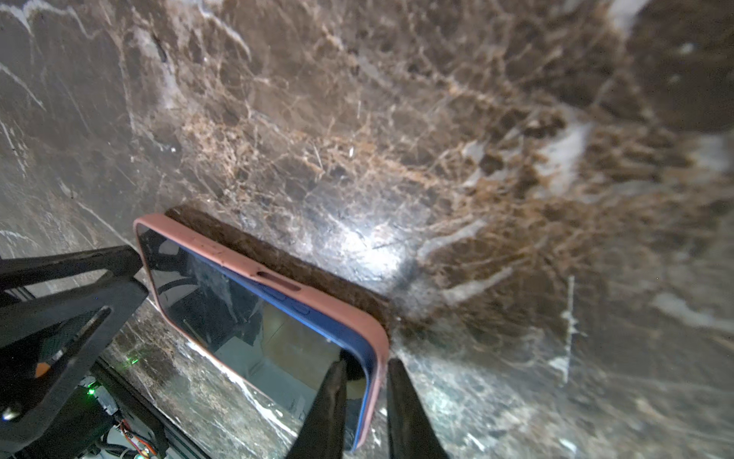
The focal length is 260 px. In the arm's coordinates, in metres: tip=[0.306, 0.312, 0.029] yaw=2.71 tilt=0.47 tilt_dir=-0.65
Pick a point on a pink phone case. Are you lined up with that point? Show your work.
Pink phone case: at (166, 227)
Where the gripper would land: (364, 374)
Gap right in the picture ~ -0.114 m
Gap up in the picture ~ 0.035 m
Picture right, in the arm's axes = (cos(yaw), sin(yaw)) = (cos(2.71), sin(2.71)) = (-0.908, 0.418)
Picture up, in the arm's axes = (-sin(yaw), cos(yaw)) = (-0.418, -0.908)
Move = gap right * picture right + gap up * picture up = -0.114 * (-0.908, 0.418) + 0.035 * (-0.418, -0.908) = (0.089, -0.079) m
New position = tip + move = (0.306, 0.312) + (0.089, -0.079) = (0.395, 0.233) m
Distance to move = sqrt(0.089**2 + (-0.079)**2) = 0.119 m
Lined up (within 0.02 m)? 0.119 >= 0.02, so no
